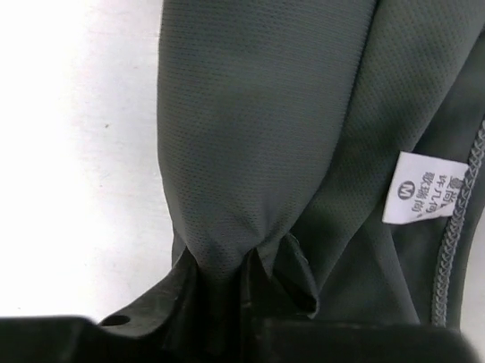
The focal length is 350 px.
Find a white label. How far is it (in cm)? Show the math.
Location: (426, 187)
Endpoints: (418, 220), (433, 157)
Apparent span = sqrt((433 - 418)^2 + (220 - 157)^2) = 65 px
Physical span ≈ 2.3 cm
Depth = focal length * physical span / apparent span = 350 * 2.3 / 65 = 12.4 cm
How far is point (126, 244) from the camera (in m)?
0.178
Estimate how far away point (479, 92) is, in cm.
12.0
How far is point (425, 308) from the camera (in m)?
0.144
